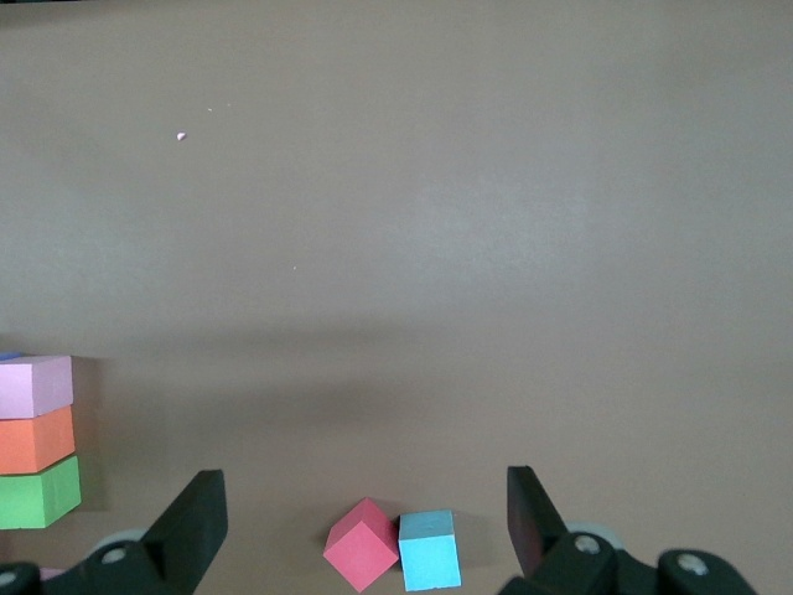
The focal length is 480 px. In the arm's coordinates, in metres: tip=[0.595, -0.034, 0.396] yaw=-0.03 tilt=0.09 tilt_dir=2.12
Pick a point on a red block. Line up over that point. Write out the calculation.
Red block: pixel (361, 546)
Spot straight below the gripper: (404, 337)
Error right in the picture ≈ -0.047 m
Error up in the picture ≈ -0.222 m
Picture right, in the arm's axes = (cos(yaw), sin(yaw)) = (cos(-0.03), sin(-0.03)) = (1.000, -0.030)
Picture up, in the arm's axes = (-sin(yaw), cos(yaw)) = (0.030, 1.000)
Move = error right * picture right + error up * picture up = -0.047 * (1.000, -0.030) + (-0.222) * (0.030, 1.000) = (-0.054, -0.221) m
New position = tip + move = (0.595, -0.034) + (-0.054, -0.221) = (0.541, -0.255) m
Length of the move = sqrt((-0.054)^2 + (-0.221)^2) = 0.228 m
Lined up before moving (within 0.02 m)? 0.228 >= 0.02, so no
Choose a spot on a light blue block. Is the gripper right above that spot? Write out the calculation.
Light blue block: pixel (429, 548)
Spot straight below the gripper: (404, 337)
Error right in the picture ≈ 0.027 m
Error up in the picture ≈ -0.225 m
Picture right, in the arm's axes = (cos(yaw), sin(yaw)) = (cos(-0.03), sin(-0.03)) = (1.000, -0.030)
Picture up, in the arm's axes = (-sin(yaw), cos(yaw)) = (0.030, 1.000)
Move = error right * picture right + error up * picture up = 0.027 * (1.000, -0.030) + (-0.225) * (0.030, 1.000) = (0.020, -0.226) m
New position = tip + move = (0.595, -0.034) + (0.020, -0.226) = (0.615, -0.260) m
Length of the move = sqrt(0.020^2 + (-0.226)^2) = 0.227 m
Lined up (within 0.02 m)? 0.227 >= 0.02, so no
